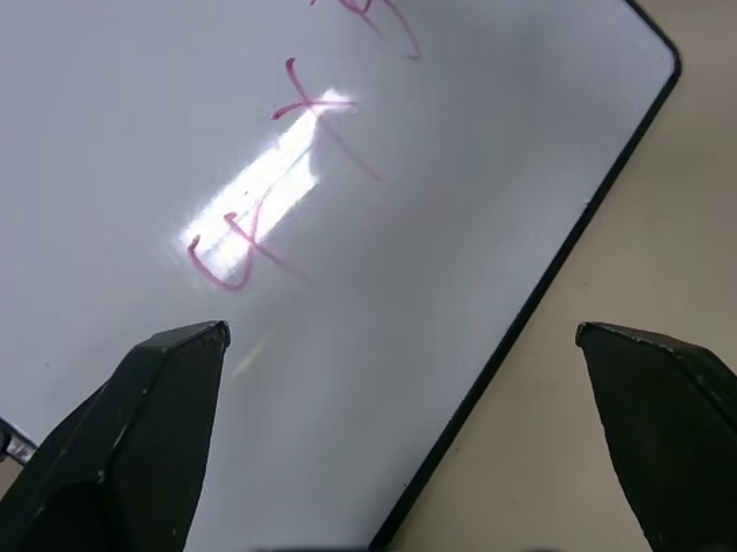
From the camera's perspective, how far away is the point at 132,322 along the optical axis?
14.3cm

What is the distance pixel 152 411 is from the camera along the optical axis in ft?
0.221

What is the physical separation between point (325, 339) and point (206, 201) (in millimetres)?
54

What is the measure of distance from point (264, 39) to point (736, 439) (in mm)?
170

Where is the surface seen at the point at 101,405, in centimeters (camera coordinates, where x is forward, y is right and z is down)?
(6.6, -3.4, 1.6)

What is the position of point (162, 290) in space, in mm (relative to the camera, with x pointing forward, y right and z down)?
(148, -58, 4)

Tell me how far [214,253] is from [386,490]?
0.086 metres

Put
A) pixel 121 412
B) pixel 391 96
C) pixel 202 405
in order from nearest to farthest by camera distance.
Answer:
pixel 121 412, pixel 202 405, pixel 391 96

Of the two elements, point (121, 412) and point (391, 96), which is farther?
point (391, 96)

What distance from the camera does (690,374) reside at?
7.1 centimetres

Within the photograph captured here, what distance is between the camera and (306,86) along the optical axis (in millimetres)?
179

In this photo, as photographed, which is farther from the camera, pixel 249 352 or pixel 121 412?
pixel 249 352

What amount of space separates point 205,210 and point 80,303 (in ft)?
0.141

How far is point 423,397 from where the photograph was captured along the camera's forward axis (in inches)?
6.52

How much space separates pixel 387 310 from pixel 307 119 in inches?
2.68

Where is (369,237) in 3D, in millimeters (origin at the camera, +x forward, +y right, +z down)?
(175, 0, -12)

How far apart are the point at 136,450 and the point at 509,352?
0.466 feet

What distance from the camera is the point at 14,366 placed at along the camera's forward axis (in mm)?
132

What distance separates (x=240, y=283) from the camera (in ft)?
0.511

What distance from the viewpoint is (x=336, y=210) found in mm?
173

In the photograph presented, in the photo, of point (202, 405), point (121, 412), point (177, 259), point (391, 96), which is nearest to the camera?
point (121, 412)

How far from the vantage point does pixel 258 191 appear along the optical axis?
165mm
